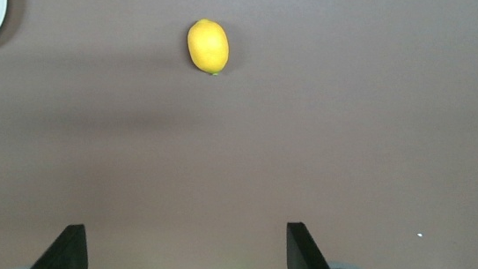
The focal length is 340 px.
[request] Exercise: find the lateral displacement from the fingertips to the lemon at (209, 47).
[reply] 1.3 cm right
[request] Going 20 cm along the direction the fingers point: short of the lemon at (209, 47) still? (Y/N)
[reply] Y
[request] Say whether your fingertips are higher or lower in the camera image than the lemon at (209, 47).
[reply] lower
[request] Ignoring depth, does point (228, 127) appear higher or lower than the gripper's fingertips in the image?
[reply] higher
